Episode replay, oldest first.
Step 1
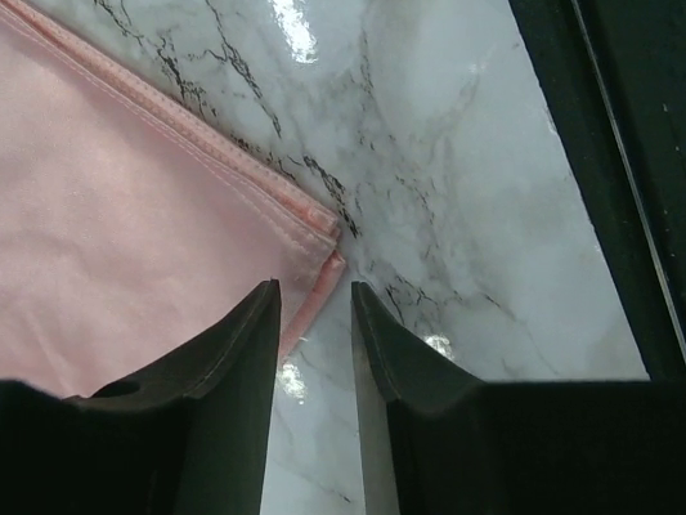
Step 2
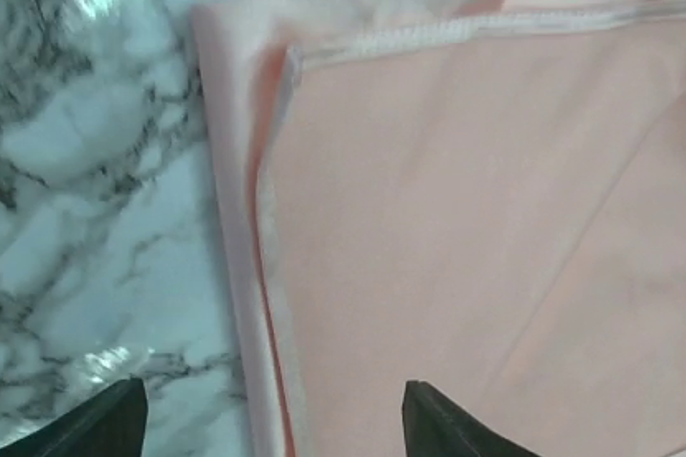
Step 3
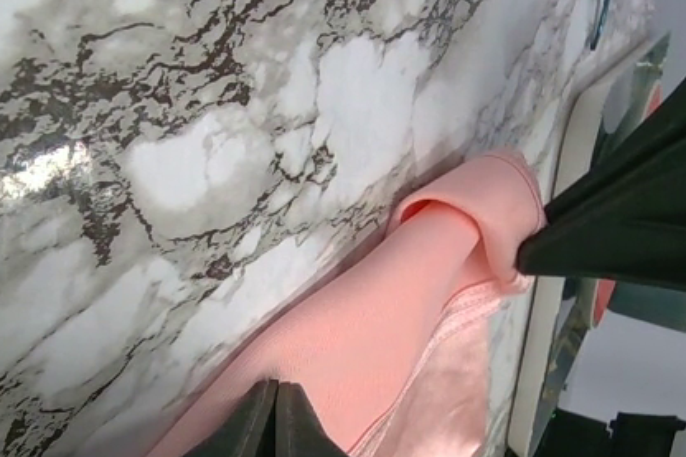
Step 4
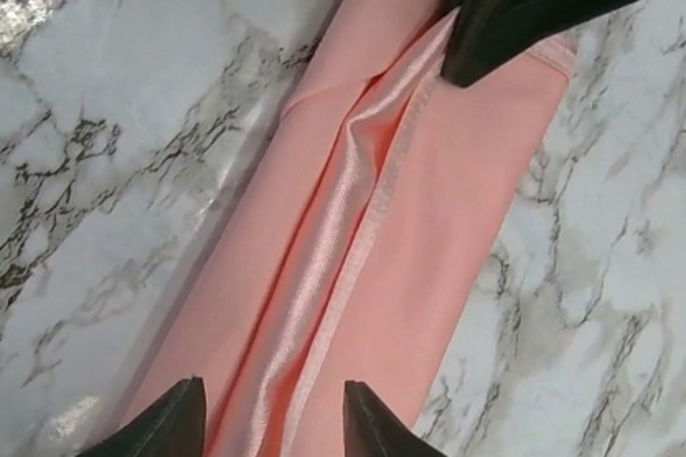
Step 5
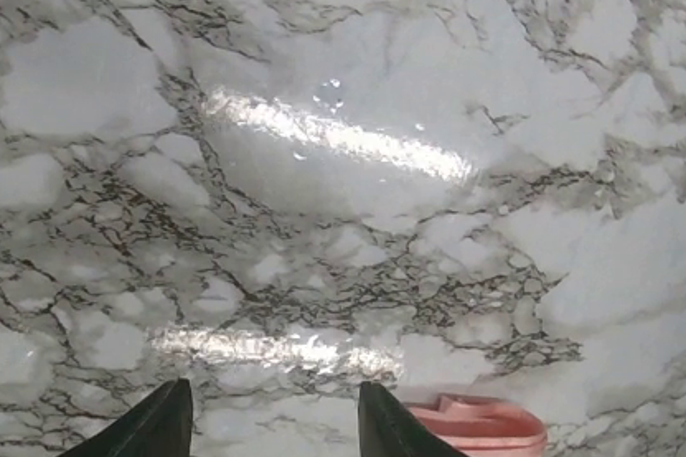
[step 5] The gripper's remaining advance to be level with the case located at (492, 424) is 0.08m.
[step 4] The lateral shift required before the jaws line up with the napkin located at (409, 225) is 0.04m to the right.
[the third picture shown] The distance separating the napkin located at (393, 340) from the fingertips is 0.06m.
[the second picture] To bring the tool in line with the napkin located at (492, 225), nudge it right.
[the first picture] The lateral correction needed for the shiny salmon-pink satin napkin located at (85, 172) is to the left.
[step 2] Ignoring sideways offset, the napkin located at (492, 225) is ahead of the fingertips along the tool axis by 0.10m.
